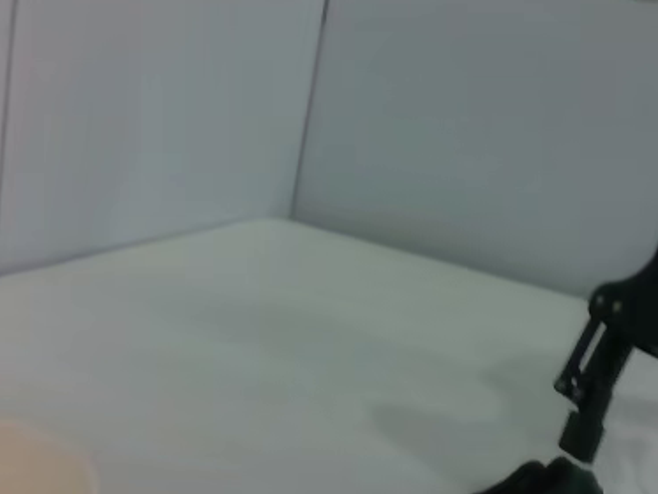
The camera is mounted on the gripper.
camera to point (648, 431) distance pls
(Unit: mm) 618 mm.
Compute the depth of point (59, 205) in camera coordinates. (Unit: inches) 28.1 in.
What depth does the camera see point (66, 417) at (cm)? 49.6 cm.
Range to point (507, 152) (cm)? 93.7 cm.
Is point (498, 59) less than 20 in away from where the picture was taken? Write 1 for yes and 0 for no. 0
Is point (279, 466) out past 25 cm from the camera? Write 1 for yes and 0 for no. 1
